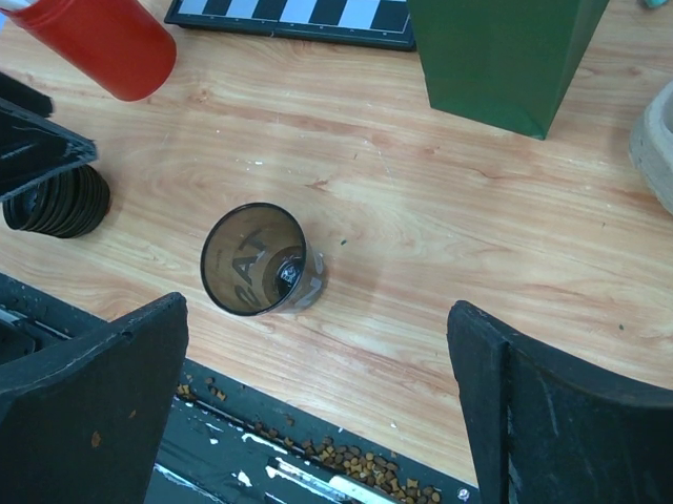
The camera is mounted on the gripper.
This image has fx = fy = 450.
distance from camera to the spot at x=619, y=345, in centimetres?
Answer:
33.8
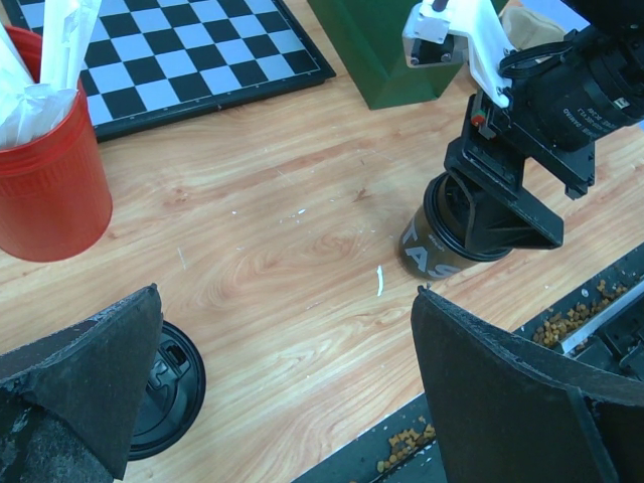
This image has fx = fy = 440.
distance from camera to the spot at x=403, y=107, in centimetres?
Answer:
57.1
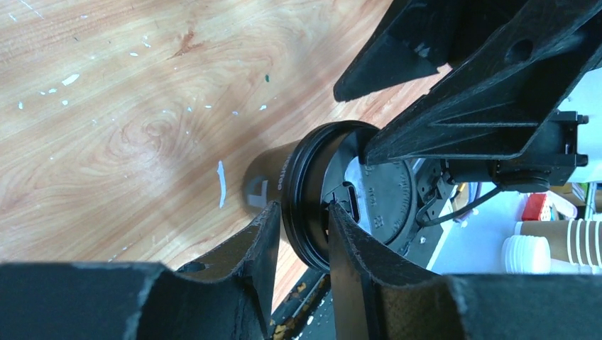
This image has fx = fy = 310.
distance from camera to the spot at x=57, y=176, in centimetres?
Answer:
16.2
